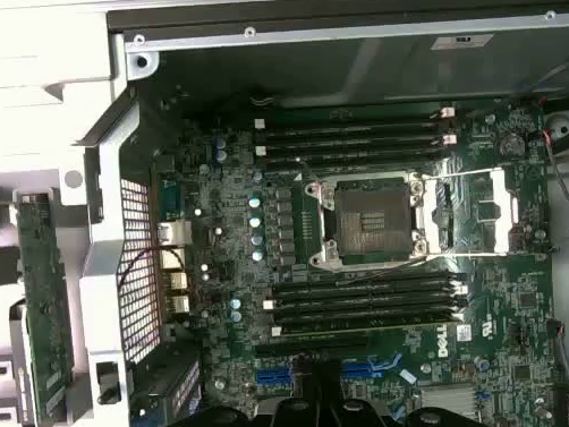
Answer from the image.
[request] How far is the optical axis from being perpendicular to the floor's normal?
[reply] 86 deg.
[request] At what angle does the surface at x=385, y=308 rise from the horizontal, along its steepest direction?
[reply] 2 deg.
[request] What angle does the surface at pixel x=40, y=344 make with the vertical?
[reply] 2 deg.
